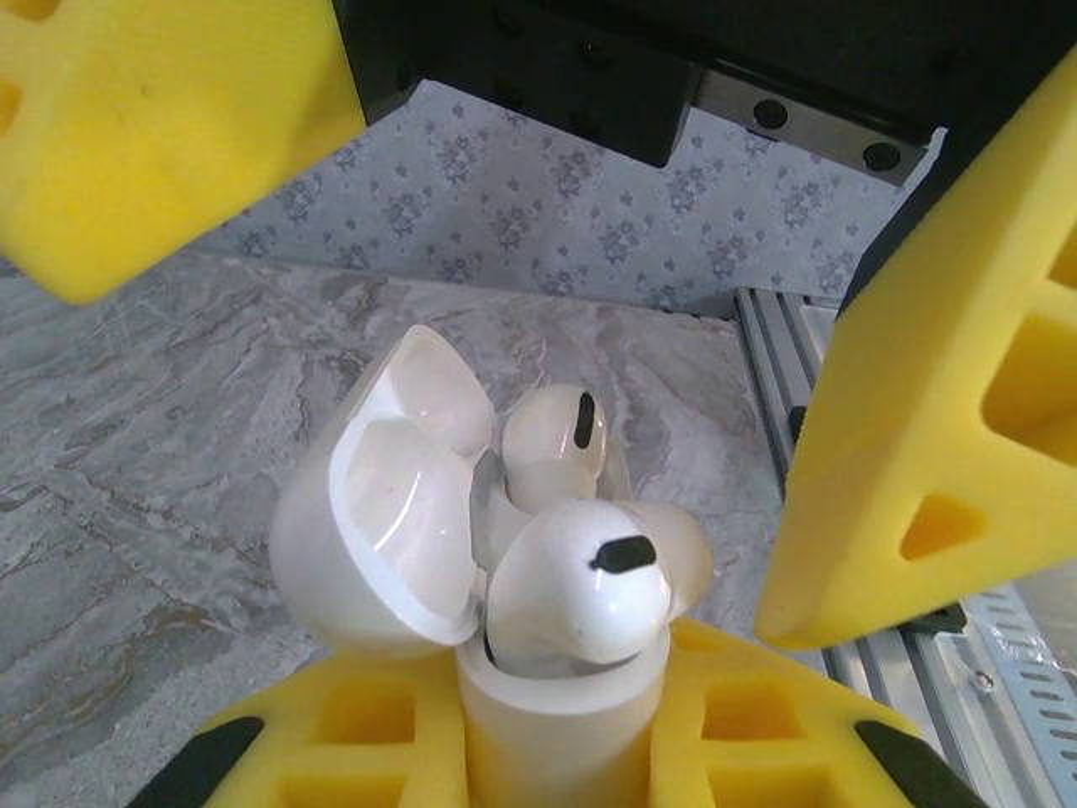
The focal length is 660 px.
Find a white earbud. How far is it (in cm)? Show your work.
Position in the image: (578, 598)
Edge pixels: (578, 500), (578, 674)
Apparent size = 674 - 500 = 174 px
True size: about 1.6 cm
Distance = focal length * true size / apparent size = 660 * 1.6 / 174 = 6.1 cm
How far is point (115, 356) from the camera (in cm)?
51.3
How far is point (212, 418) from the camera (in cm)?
47.0
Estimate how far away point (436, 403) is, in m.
0.079
